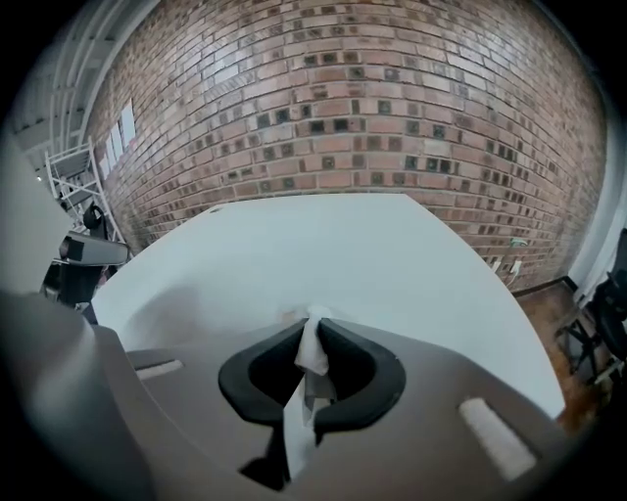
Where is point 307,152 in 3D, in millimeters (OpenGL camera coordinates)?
(-26, 323, -455)

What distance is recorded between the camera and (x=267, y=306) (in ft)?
0.466

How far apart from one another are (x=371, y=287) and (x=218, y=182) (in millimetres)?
715

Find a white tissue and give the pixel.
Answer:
(311, 347)

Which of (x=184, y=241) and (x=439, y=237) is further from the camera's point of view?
(x=184, y=241)

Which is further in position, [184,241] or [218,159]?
[218,159]

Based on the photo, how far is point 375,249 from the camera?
209 millimetres

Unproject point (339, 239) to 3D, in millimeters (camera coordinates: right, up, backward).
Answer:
(41, 12, -242)

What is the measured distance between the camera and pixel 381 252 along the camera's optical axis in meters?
0.199

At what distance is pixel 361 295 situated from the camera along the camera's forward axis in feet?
0.472

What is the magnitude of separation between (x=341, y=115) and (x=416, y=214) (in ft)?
1.250

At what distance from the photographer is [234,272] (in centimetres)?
19.2

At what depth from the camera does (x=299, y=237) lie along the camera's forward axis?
0.853 feet

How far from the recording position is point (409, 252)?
0.629ft

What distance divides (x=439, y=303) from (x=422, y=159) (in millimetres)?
512

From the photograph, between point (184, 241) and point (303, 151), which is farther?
point (303, 151)

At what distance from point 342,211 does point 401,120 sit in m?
0.381

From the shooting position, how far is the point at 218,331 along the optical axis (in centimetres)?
11.8
